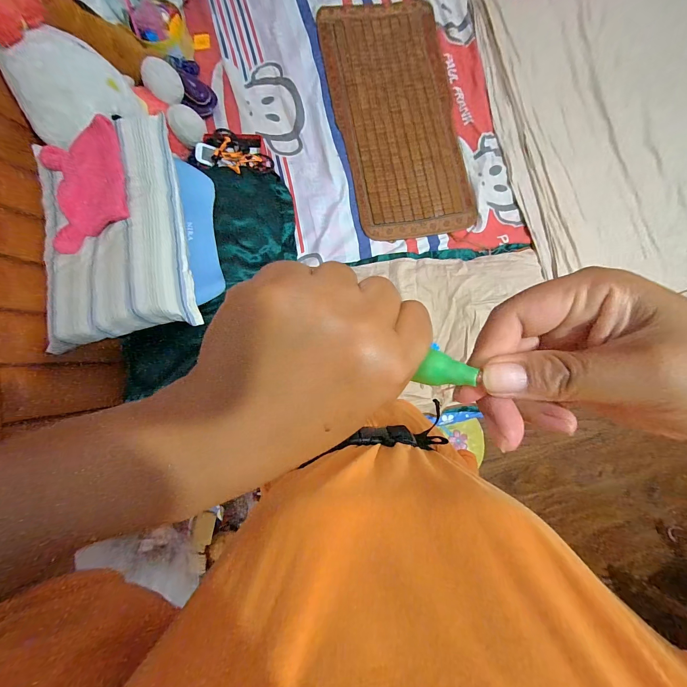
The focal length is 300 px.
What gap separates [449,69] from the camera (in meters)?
0.908

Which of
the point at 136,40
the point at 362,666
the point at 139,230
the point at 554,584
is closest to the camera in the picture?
the point at 362,666

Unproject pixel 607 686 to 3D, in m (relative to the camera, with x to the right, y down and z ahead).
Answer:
(0.122, 0.158, 0.137)

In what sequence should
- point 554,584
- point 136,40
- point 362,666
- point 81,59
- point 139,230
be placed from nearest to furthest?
point 362,666, point 554,584, point 139,230, point 81,59, point 136,40

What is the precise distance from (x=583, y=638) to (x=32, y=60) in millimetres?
991

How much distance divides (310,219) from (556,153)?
0.766m

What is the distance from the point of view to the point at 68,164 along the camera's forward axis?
1.799 feet

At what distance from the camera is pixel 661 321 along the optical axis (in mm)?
115

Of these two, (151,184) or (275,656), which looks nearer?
(275,656)

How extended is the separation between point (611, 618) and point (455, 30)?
1.368 m

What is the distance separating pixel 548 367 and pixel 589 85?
4.287 ft

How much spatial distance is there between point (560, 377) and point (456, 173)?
93.2cm

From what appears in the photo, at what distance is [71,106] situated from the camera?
0.559 meters

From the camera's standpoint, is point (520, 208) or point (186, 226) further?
point (520, 208)

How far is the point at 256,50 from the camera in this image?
87.7cm

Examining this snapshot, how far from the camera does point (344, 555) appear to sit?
0.628 ft

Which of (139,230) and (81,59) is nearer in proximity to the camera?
(139,230)

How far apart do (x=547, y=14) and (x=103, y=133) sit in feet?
4.282

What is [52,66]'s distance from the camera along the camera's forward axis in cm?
52.9

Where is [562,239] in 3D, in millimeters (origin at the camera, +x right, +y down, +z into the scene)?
(629, -299, 850)

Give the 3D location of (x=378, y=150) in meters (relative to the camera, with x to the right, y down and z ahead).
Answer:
(0.101, -0.558, 0.855)

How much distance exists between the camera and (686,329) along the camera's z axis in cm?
11.2

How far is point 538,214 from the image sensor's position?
2.806 ft
